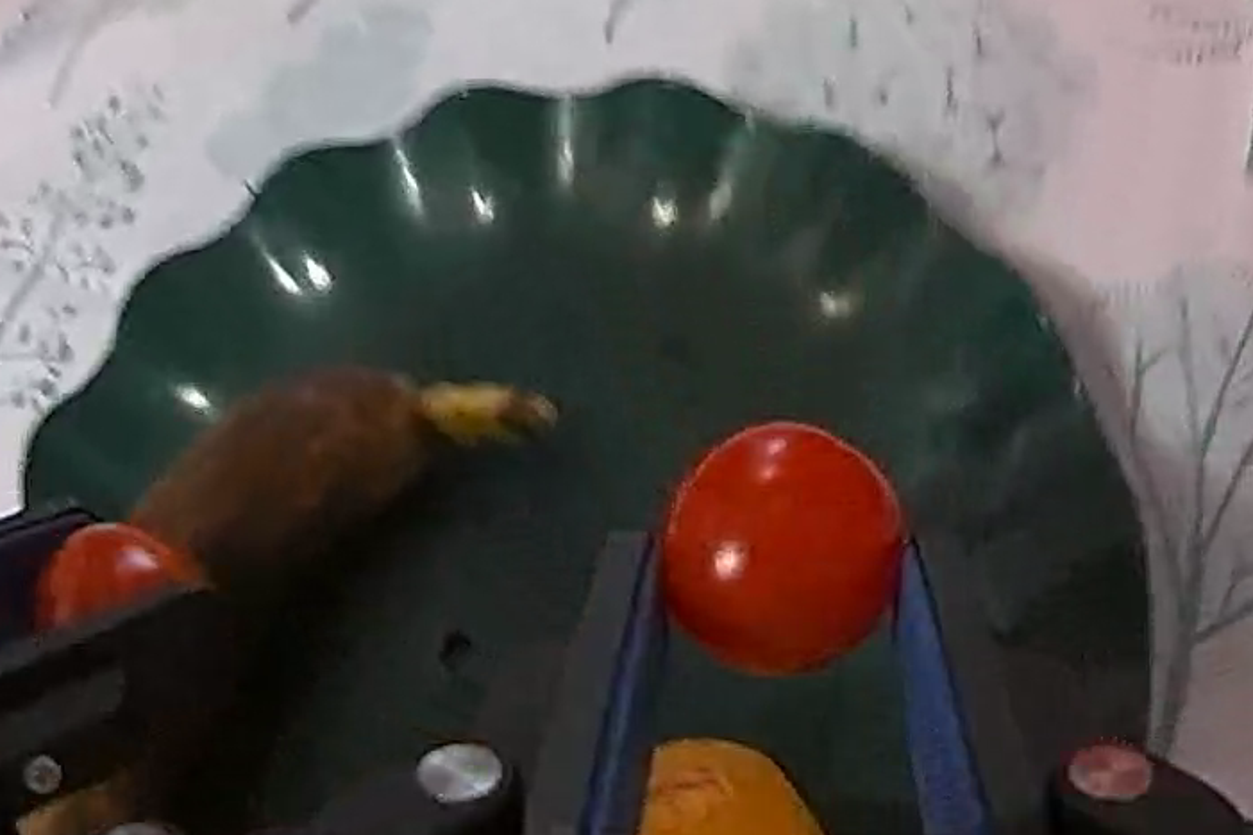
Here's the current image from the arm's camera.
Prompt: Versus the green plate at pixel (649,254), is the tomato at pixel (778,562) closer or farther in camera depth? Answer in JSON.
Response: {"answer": "closer"}

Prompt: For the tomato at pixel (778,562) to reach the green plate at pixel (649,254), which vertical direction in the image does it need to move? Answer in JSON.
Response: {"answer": "up"}

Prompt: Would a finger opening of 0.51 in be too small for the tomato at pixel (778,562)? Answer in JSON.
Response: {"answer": true}

